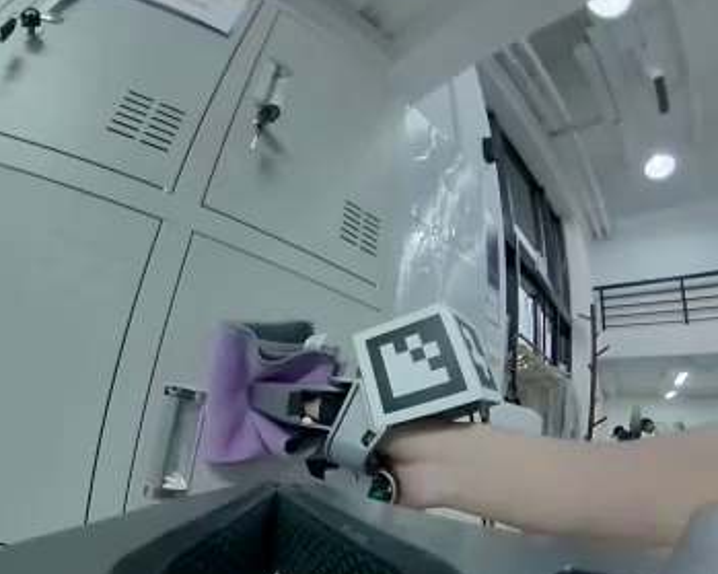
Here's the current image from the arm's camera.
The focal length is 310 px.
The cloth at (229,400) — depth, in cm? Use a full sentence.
From where the picture was taken, the cloth at (229,400) is about 24.9 cm away.
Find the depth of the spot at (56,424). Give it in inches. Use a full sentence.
In camera coordinates, the spot at (56,424) has a depth of 5.8 in.
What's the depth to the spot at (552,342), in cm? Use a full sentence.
The spot at (552,342) sits 419.5 cm from the camera.
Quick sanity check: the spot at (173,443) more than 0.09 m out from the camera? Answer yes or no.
yes
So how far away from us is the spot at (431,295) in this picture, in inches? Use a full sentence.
Looking through the camera, the spot at (431,295) is about 25.9 in away.
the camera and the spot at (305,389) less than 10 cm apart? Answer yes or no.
no
